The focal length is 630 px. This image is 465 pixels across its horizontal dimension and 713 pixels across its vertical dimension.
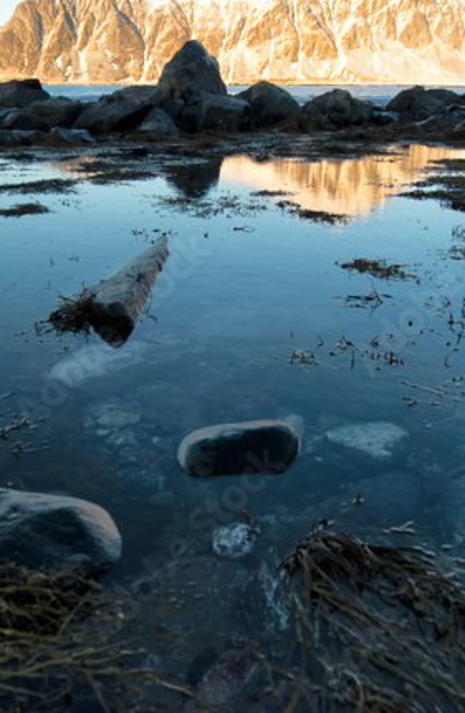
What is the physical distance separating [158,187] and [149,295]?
410 inches

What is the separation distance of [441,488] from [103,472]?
2.45 m

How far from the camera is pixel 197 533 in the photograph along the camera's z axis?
13.2ft

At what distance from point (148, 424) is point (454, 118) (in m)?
44.2

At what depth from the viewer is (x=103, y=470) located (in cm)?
471

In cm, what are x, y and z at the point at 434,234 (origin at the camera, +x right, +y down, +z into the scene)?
(407, -250, 1243)

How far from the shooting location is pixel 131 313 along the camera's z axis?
7.55 meters

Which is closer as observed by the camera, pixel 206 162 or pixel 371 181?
pixel 371 181

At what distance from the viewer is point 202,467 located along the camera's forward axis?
4.62 meters

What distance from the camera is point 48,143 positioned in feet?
102

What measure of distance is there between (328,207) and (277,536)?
12.4m

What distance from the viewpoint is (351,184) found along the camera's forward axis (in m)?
19.0

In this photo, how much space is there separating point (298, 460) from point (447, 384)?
207cm

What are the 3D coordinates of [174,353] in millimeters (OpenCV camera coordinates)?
(-620, -57, 6813)

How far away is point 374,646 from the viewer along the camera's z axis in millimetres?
3111

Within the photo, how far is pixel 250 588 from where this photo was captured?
11.7 feet

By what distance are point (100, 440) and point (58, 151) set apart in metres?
27.0

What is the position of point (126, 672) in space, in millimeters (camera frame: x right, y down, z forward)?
(-487, 1456, 2966)

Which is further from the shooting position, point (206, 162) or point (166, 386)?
point (206, 162)

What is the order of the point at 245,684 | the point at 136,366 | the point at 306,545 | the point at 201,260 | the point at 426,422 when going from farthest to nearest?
the point at 201,260 > the point at 136,366 > the point at 426,422 > the point at 306,545 > the point at 245,684

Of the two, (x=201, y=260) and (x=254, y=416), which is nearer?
(x=254, y=416)

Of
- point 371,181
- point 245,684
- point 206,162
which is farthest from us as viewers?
point 206,162

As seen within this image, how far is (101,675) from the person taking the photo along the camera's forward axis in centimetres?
302
